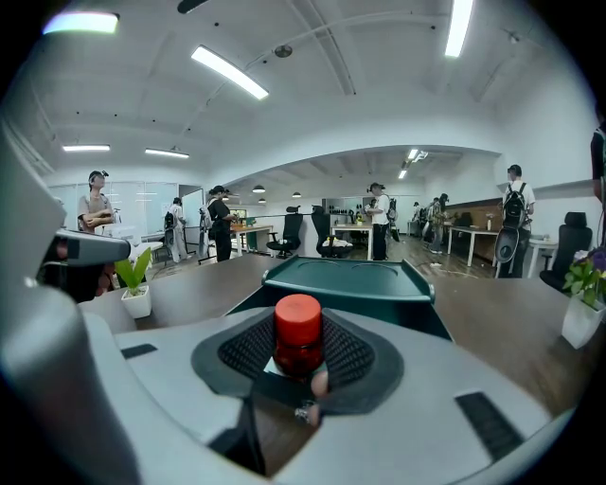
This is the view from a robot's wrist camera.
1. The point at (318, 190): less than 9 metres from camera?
Yes
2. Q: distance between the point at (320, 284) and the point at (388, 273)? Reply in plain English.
About 0.12 metres.
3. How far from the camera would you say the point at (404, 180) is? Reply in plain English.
Maybe 4.36 metres.
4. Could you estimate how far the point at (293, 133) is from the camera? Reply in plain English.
Depth: 2.70 metres.
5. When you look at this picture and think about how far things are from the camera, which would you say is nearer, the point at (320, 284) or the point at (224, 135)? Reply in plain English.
The point at (320, 284), by the look of it.
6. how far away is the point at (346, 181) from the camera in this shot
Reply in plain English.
Depth: 4.89 metres.
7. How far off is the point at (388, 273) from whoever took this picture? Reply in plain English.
Approximately 0.22 metres.
